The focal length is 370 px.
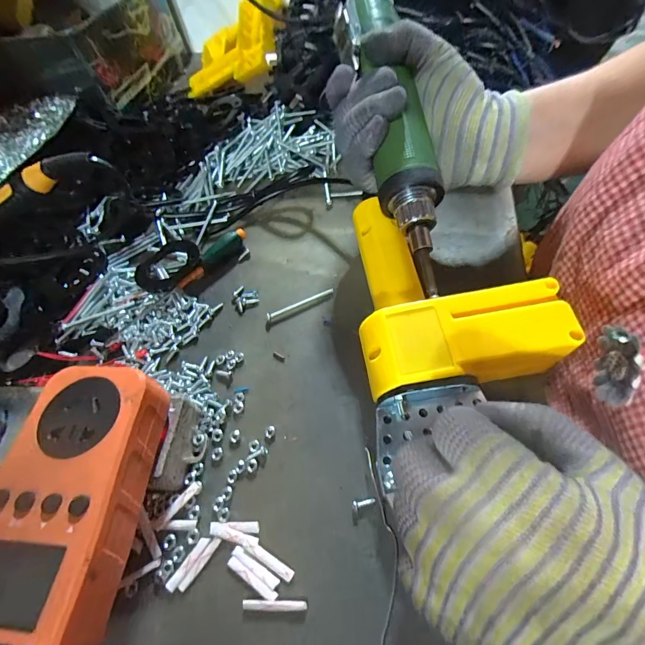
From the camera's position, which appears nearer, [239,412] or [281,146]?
[239,412]

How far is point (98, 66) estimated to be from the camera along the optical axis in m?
0.43

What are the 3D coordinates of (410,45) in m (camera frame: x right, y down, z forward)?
(0.057, -0.180, 0.241)

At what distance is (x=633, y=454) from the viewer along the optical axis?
0.16 metres

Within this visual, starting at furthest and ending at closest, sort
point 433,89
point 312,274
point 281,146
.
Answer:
point 281,146, point 312,274, point 433,89

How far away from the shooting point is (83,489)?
0.17 metres

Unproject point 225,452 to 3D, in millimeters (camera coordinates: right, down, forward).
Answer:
(-61, 81, 232)

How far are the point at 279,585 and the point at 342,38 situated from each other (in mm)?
348

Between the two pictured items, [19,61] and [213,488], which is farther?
[19,61]

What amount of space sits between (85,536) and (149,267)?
8.97 inches

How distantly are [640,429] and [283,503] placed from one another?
0.18 metres

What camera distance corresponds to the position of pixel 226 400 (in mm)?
250

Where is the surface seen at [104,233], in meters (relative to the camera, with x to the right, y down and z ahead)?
(-0.220, -0.090, 0.374)

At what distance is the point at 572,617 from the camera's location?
11.9 centimetres

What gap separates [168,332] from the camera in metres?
0.29

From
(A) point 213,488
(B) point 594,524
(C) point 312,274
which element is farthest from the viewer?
(C) point 312,274

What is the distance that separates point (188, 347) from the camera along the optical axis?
282mm

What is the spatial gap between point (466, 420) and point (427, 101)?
213 millimetres

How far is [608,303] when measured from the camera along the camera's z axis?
18.6 centimetres

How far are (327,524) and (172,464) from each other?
9.3cm

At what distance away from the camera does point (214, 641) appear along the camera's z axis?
0.18 metres

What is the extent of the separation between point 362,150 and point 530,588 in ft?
0.78

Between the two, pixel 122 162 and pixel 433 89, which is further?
pixel 122 162
